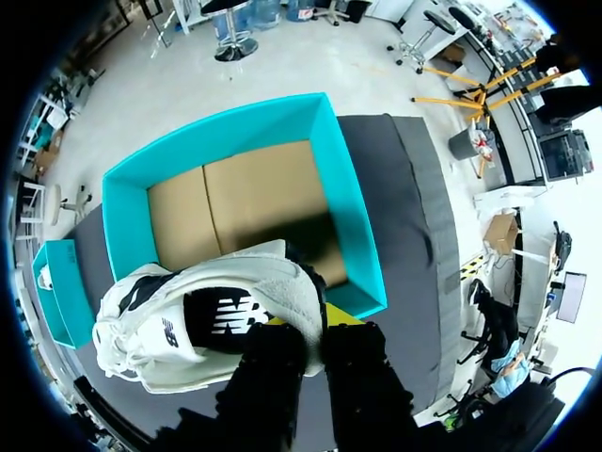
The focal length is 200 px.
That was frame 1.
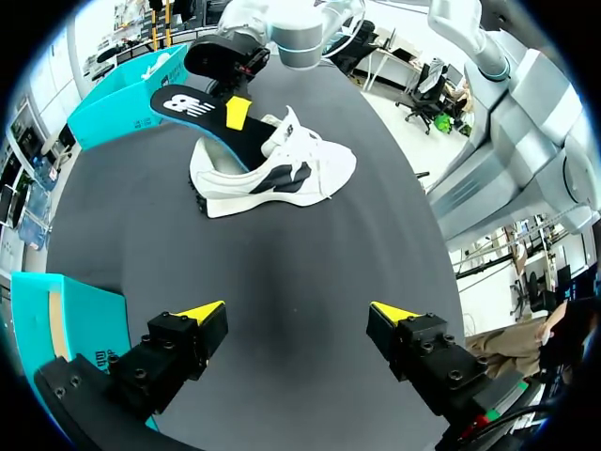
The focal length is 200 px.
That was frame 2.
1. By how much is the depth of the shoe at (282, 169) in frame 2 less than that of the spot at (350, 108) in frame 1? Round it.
92 cm
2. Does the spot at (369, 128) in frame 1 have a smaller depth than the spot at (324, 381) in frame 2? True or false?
false
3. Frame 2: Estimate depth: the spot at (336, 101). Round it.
53 cm
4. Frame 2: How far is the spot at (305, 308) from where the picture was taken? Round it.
27 cm
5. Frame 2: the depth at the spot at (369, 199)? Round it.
38 cm
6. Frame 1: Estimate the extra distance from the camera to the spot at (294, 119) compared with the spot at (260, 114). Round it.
4 cm
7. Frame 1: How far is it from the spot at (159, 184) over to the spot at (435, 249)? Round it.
62 cm
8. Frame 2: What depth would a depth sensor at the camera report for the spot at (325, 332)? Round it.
26 cm
